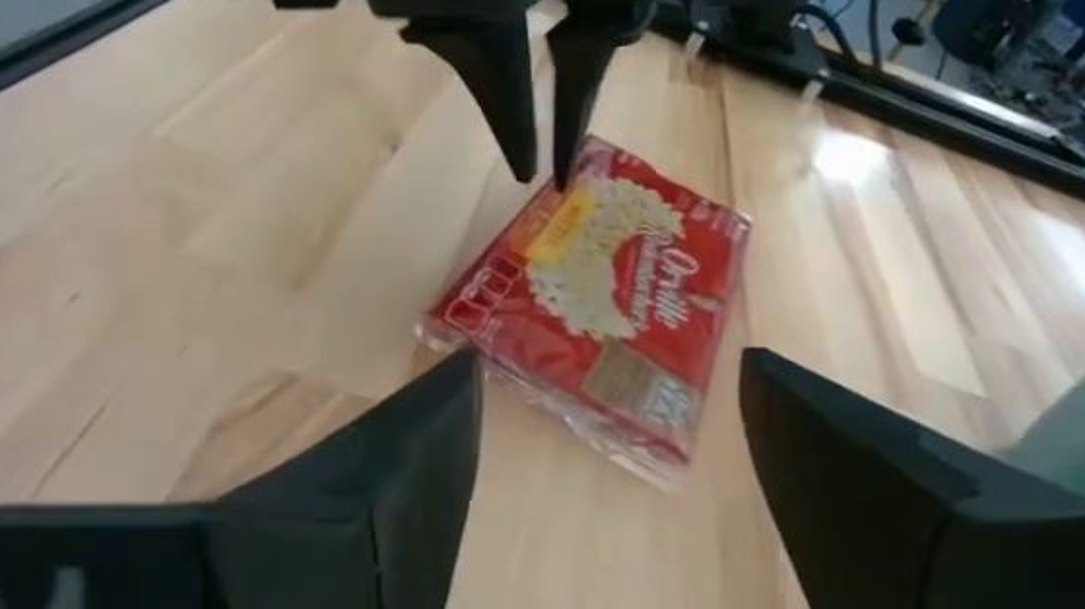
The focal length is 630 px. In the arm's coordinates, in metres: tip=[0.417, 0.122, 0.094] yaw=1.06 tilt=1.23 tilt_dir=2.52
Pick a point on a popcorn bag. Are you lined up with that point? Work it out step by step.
Popcorn bag: pixel (592, 299)
Going straight down, the gripper lands at: (483, 595)
Error right in the image ≈ 0.032 m
Error up in the image ≈ 0.118 m
Image right, in the arm's axes = (cos(yaw), sin(yaw)) = (cos(1.06), sin(1.06)) = (0.489, 0.872)
Image up, in the arm's axes = (-sin(yaw), cos(yaw)) = (-0.872, 0.489)
Move = error right * image right + error up * image up = 0.032 * (0.489, 0.872) + 0.118 * (-0.872, 0.489) = (-0.087, 0.086) m
Goal = tip + move = (0.417, 0.122) + (-0.087, 0.086) = (0.330, 0.208) m
Distance to move = sqrt((-0.087)^2 + 0.086^2) = 0.122 m
Lined up (within 0.02 m)? 0.122 >= 0.02, so no
